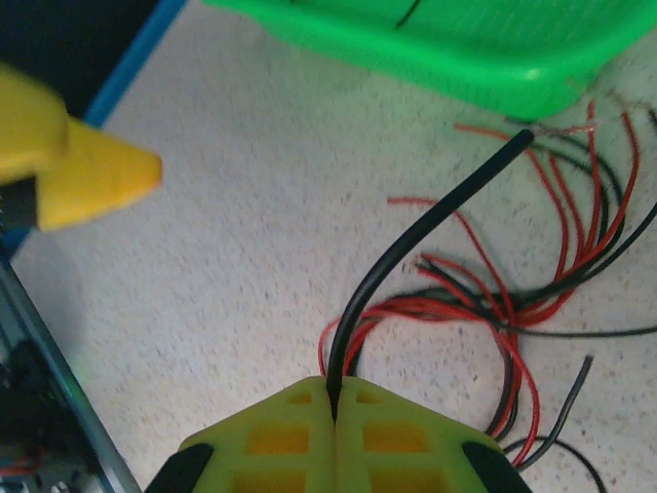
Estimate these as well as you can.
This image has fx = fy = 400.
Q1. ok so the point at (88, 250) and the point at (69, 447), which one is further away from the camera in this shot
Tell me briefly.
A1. The point at (88, 250), I'd say.

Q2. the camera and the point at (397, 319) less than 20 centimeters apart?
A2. nope

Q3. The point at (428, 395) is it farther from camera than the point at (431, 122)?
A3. nope

